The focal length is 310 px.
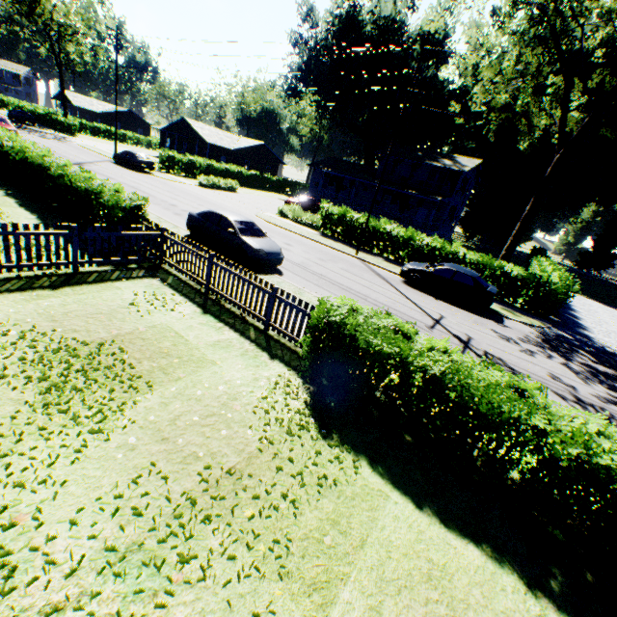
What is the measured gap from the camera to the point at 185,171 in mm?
37469

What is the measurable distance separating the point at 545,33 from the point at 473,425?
209 ft

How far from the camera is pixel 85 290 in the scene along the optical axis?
307 inches

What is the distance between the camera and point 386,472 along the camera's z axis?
5.07m

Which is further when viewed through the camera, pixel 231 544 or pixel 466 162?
pixel 466 162

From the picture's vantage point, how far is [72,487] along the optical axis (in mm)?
3686

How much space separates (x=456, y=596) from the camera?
369 cm

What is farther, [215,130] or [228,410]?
[215,130]

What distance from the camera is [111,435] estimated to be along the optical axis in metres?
4.42

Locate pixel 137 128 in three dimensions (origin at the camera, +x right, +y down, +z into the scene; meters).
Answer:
(-39.45, -41.45, 71.12)

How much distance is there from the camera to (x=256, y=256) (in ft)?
39.9

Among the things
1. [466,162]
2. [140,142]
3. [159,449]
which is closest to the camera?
[159,449]

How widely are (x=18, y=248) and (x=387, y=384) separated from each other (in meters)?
9.05

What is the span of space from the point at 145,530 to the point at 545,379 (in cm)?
1173

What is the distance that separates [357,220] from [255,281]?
55.1 ft

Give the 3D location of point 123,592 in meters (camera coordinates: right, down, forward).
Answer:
(-1.76, 2.71, 2.95)

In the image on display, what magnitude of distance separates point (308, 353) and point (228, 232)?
295 inches

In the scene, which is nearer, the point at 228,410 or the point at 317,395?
the point at 228,410

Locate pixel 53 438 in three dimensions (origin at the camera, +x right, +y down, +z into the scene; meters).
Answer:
(-3.41, 1.73, 4.12)

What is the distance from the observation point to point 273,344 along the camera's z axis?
306 inches

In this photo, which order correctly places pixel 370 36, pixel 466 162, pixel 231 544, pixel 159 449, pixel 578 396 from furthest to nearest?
1. pixel 370 36
2. pixel 466 162
3. pixel 578 396
4. pixel 159 449
5. pixel 231 544

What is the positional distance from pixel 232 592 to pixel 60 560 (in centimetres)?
174

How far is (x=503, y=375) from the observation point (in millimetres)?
5438
